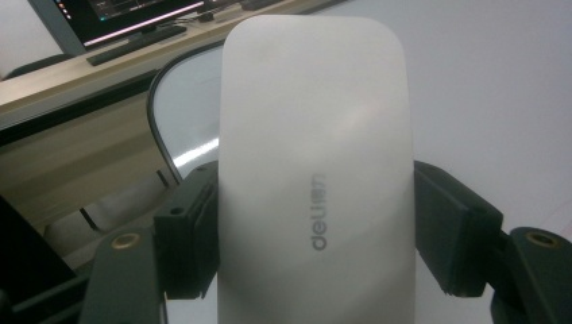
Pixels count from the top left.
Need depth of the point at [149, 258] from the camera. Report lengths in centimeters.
Roughly 6.0 centimeters
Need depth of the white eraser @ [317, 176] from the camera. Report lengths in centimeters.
Roughly 8.8 centimeters
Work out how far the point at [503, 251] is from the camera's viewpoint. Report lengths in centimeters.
Roughly 6.8 centimeters
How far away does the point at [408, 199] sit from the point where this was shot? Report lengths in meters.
Roughly 0.089 meters
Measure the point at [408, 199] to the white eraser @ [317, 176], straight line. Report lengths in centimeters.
Roughly 2.9 centimeters
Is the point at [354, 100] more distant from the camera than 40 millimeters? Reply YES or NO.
YES
